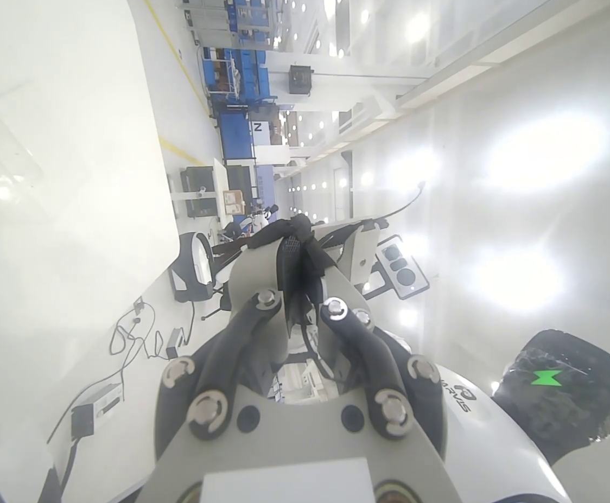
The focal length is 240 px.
(1) For this image, determine the depth of the point at (348, 196).
[A] 6.27 m
[B] 39.78 m
[C] 11.61 m
[D] 21.49 m
Solution: A
(2) For this image, determine the depth of the point at (72, 485).
[A] 0.43 m
[B] 0.94 m
[C] 2.05 m
Solution: B
(3) For this image, determine the depth of the point at (134, 95).
[A] 0.27 m
[B] 0.46 m
[C] 0.78 m
[D] 0.16 m
Solution: B
(4) For this image, determine the depth of the point at (583, 303).
[A] 3.74 m
[B] 1.10 m
[C] 0.59 m
[D] 2.03 m
Solution: D
(5) For this image, determine the depth of the point at (271, 4).
[A] 7.68 m
[B] 4.57 m
Solution: B
(6) For this image, determine the depth of the point at (264, 157).
[A] 3.37 m
[B] 6.17 m
[C] 1.84 m
Solution: B
